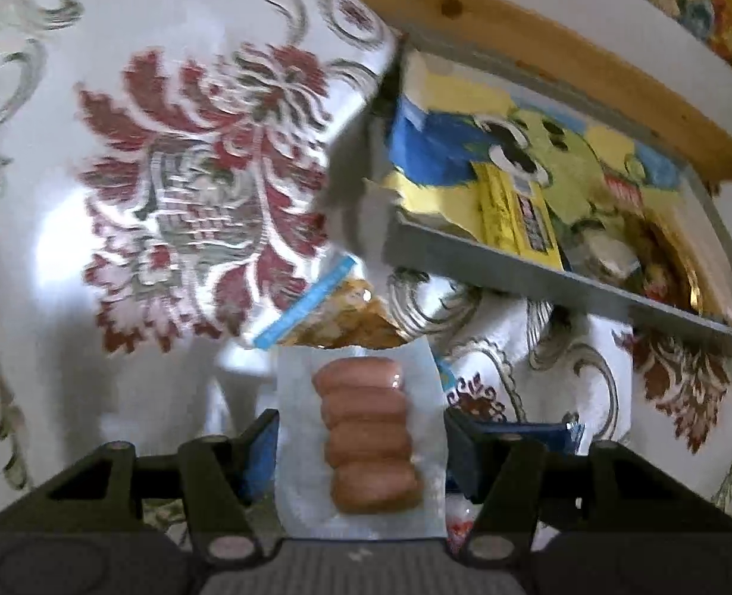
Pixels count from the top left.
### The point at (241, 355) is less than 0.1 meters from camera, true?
no

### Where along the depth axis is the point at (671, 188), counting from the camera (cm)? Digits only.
40.2

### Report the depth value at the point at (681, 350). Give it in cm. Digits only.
26.5

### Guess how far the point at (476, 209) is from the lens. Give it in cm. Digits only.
28.2

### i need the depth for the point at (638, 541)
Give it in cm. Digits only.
5.3

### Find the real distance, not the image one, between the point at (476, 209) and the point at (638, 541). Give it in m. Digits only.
0.250

